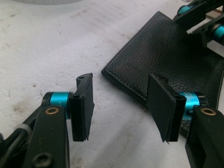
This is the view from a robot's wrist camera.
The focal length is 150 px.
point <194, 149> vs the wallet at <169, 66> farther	wallet at <169, 66>
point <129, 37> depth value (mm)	171
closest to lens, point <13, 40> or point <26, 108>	point <26, 108>
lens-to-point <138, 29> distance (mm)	184
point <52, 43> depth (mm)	138
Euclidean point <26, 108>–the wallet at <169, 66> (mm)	118
